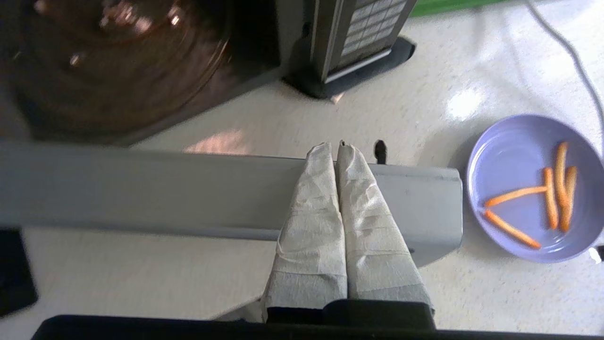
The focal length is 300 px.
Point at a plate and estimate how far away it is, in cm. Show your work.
Pixel: (516, 144)
Endpoints: (535, 115), (535, 261)
Apparent size = 261 - 115 = 146 px
Physical size ≈ 19.6 cm
Distance = focal length · physical size / apparent size = 300 · 19.6 / 146 = 40.3 cm
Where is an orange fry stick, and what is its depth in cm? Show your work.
Pixel: (523, 237)
Endpoints: (485, 212), (539, 248)
Apparent size = √((539 - 485)² + (248 - 212)²) = 65 px
Physical size ≈ 8.6 cm
Distance = focal length · physical size / apparent size = 300 · 8.6 / 65 = 39.7 cm
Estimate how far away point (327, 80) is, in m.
0.402
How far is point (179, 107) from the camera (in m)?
0.397
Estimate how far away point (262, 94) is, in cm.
41.5
